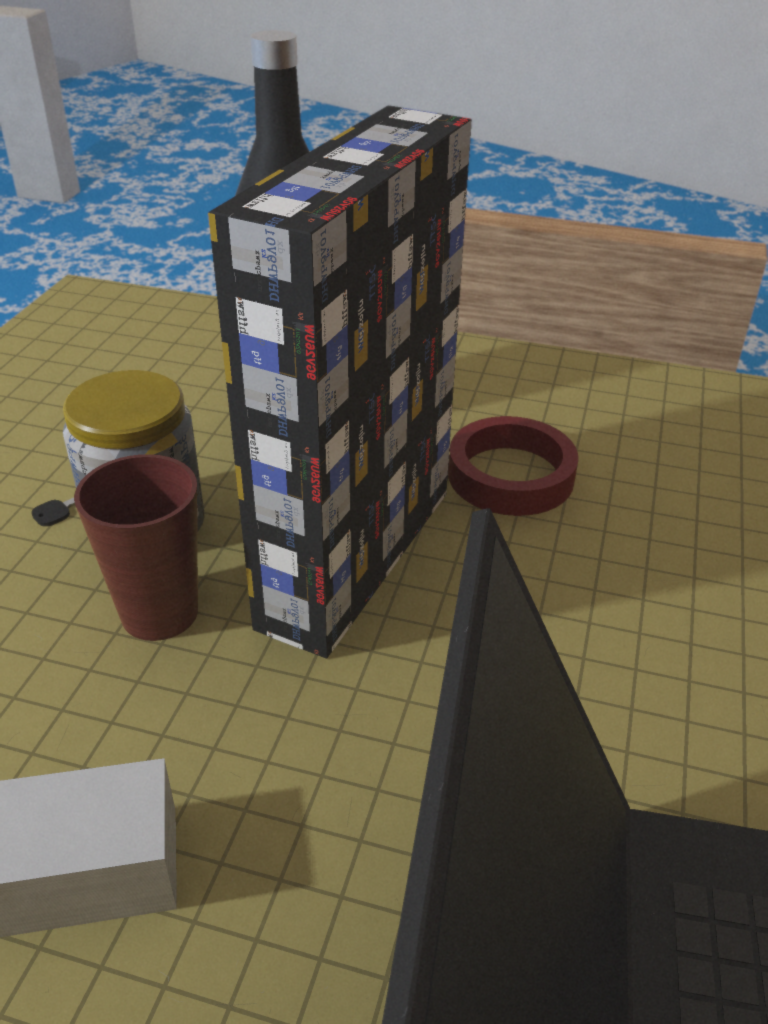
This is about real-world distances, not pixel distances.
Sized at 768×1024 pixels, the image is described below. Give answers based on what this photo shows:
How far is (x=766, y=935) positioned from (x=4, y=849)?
362 millimetres

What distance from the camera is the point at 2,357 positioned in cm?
88.8

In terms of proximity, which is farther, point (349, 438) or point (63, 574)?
point (63, 574)

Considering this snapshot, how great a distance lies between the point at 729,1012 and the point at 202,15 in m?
4.14

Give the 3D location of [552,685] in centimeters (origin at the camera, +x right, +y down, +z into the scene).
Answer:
(7.5, 7.7, 42.4)

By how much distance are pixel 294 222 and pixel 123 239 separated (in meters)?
2.41

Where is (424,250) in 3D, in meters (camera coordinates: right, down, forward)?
(0.023, -0.151, 0.551)

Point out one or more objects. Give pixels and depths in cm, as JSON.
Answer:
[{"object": "box", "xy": [341, 362], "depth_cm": 49.3}]

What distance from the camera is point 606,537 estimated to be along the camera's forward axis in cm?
69.8

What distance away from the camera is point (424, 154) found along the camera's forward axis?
512mm

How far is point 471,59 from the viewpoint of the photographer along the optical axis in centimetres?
322.7

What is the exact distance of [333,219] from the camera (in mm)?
440

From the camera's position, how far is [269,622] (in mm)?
607

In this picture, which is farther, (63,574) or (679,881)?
(63,574)

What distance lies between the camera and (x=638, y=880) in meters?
0.47

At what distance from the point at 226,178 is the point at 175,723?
2.77 metres

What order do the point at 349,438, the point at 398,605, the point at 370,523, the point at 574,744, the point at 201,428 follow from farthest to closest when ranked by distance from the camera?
the point at 201,428
the point at 398,605
the point at 370,523
the point at 349,438
the point at 574,744

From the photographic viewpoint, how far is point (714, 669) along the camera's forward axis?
0.60 metres
